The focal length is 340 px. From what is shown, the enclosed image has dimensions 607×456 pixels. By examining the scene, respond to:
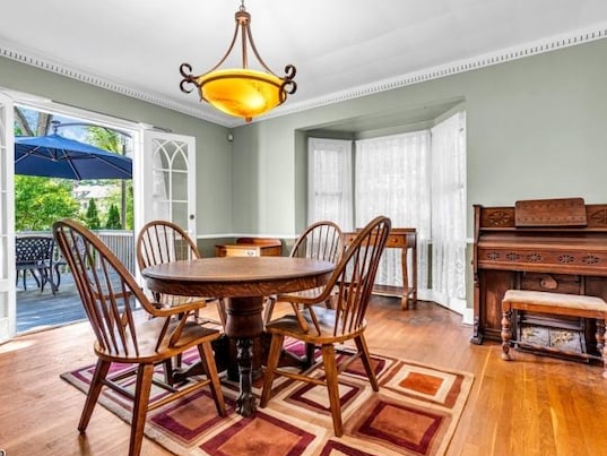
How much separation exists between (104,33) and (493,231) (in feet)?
11.7

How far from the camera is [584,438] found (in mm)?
1522

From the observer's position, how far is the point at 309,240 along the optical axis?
4811 millimetres

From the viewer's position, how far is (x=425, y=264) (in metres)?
4.29

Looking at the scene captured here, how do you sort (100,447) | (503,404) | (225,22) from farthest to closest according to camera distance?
1. (225,22)
2. (503,404)
3. (100,447)

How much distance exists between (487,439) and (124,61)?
13.0ft

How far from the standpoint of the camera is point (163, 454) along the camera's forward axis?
146cm

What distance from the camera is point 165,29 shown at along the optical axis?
2.66m

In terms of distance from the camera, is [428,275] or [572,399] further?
[428,275]

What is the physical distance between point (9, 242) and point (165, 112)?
2215 mm

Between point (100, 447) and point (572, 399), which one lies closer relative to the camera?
point (100, 447)

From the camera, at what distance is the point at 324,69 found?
11.2ft

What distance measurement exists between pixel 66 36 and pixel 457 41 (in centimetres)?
323

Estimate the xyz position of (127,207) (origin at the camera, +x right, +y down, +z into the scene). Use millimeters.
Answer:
(-4383, -510, 8462)

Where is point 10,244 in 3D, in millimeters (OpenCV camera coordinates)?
(-2482, 142, 2898)

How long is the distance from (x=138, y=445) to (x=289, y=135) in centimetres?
382

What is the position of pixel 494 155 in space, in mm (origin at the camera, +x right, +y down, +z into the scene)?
(1742, -661, 3067)

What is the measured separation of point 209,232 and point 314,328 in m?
3.37

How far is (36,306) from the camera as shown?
4161 millimetres

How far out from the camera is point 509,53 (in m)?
2.95

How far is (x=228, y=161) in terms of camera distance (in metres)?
5.04

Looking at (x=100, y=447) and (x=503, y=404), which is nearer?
(x=100, y=447)

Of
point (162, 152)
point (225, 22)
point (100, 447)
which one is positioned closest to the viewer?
point (100, 447)
